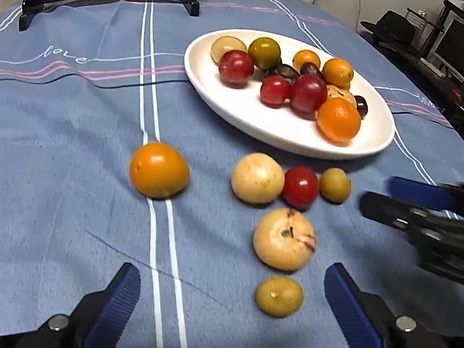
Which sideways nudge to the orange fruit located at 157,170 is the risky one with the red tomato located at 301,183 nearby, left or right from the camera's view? Right.
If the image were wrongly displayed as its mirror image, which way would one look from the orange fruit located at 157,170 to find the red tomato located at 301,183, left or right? Left.
